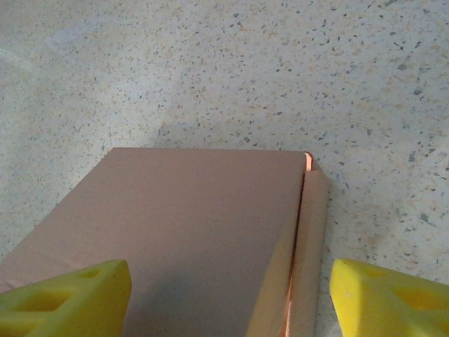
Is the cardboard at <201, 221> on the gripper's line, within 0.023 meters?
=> yes
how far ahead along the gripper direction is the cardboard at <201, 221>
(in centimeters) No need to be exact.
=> 3 centimeters
